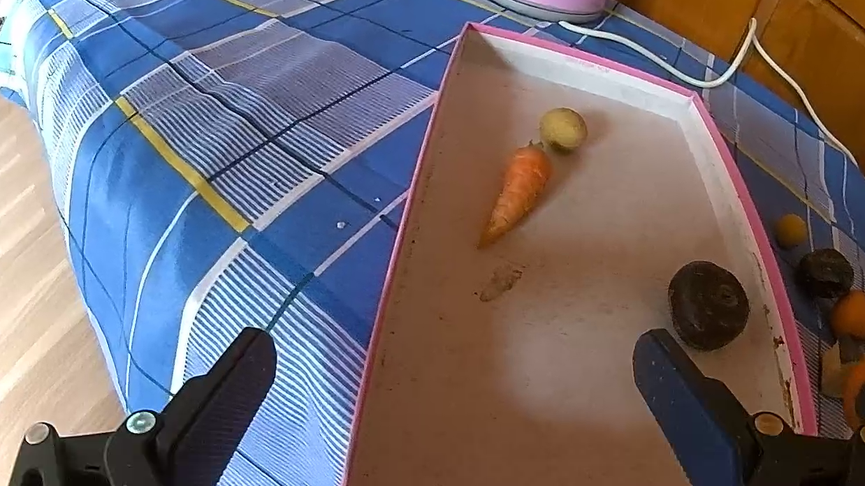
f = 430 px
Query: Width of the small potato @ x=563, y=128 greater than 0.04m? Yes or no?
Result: no
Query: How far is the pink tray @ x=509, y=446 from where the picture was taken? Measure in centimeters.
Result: Close to 13.2cm.
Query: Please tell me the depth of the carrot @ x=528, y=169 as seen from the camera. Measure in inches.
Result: Estimated at 8.0in.
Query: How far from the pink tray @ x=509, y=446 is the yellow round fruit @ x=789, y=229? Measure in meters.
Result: 0.254m
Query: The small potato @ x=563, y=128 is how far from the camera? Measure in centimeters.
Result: 23.3cm from the camera.
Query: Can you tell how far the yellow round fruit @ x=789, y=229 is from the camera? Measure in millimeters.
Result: Roughly 238mm.
